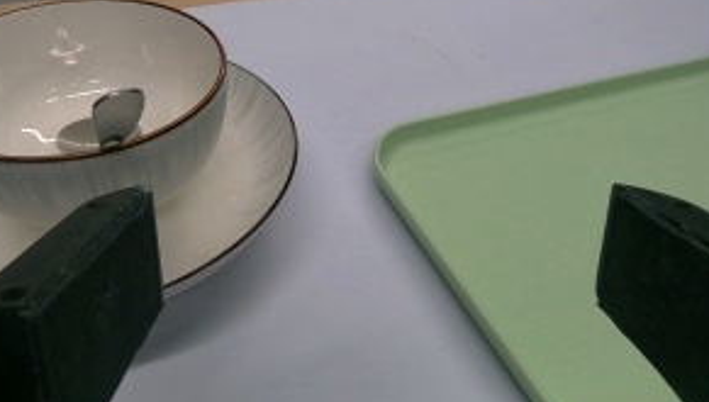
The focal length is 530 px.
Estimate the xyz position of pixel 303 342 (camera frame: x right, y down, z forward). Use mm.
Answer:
(-20, 53, 200)

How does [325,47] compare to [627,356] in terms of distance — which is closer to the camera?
[627,356]

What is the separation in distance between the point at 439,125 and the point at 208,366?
177 millimetres

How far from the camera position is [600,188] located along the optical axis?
11.00 inches

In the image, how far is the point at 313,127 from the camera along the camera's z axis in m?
0.294

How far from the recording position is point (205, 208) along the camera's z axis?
0.233 m

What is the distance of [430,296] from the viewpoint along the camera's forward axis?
0.222m

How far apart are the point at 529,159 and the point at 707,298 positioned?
223 millimetres

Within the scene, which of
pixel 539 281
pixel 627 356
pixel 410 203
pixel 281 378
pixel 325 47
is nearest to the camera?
pixel 281 378

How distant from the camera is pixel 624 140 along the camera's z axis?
31.3 centimetres

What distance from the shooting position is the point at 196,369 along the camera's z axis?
0.187 m

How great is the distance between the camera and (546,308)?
0.727 feet

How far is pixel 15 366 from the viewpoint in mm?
60

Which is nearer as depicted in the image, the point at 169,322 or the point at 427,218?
the point at 169,322

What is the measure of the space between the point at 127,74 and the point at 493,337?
7.55 inches

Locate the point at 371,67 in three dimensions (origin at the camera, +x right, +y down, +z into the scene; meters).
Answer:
(0.011, -0.089, 0.348)

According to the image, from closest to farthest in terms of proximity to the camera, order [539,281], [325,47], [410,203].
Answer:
[539,281] → [410,203] → [325,47]

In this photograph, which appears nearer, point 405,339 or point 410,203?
point 405,339

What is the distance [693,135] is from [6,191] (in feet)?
1.164

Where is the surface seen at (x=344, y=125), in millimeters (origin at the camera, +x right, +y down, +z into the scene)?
(-6, -43, 299)

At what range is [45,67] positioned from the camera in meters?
0.220

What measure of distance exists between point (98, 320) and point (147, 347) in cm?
13.0

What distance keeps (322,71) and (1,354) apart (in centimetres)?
29.7
